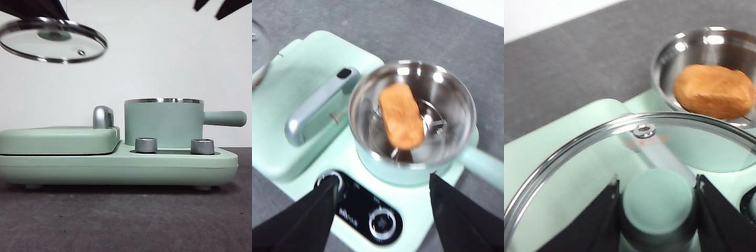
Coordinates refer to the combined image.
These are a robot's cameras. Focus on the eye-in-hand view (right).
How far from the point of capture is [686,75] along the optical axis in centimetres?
33.0

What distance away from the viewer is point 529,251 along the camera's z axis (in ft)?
0.53

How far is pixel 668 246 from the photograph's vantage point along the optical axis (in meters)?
0.10

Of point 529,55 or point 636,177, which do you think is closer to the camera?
point 636,177

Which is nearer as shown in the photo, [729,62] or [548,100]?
[729,62]

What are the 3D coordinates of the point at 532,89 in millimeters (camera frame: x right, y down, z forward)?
(-161, -62, 524)

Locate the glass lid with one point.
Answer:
(660, 189)

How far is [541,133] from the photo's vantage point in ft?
1.16

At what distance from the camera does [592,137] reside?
18.3 centimetres

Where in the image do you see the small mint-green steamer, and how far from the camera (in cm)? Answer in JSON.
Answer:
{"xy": [717, 148], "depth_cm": 30.5}

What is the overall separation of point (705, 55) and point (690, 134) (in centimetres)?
12.7

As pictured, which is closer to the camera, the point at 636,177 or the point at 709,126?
the point at 636,177

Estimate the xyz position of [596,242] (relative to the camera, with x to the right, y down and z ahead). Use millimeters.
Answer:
(-9, 31, 85)

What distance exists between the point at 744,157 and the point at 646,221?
0.24 meters

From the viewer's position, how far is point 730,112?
314 millimetres

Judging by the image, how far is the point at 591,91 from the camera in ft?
1.68

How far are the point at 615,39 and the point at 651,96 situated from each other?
8.87 inches

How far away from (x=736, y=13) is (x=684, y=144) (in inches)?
17.30

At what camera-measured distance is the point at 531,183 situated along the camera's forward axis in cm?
16.9

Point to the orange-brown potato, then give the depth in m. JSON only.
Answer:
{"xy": [716, 90], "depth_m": 0.313}
